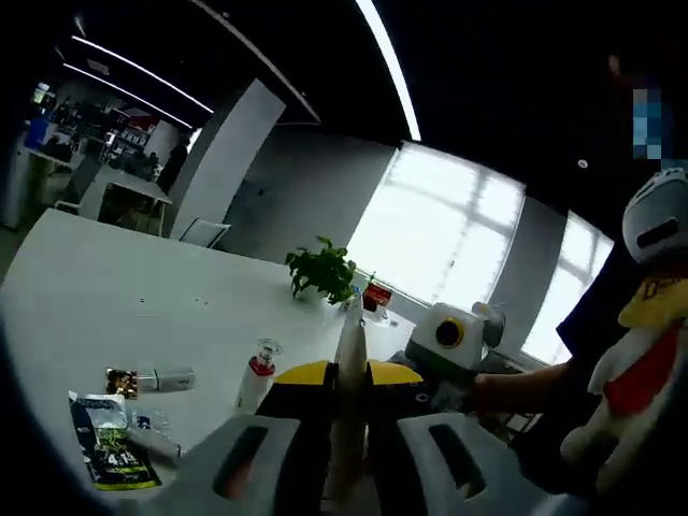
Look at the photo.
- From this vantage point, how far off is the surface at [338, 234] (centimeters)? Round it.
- 289 centimeters
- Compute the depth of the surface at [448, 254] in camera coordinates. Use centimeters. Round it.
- 240 centimeters
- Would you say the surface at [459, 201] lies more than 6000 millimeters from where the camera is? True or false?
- false
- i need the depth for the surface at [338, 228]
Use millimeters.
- 2905 millimeters
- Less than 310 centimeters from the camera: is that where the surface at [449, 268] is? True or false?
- true
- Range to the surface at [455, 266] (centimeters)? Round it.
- 235 centimeters
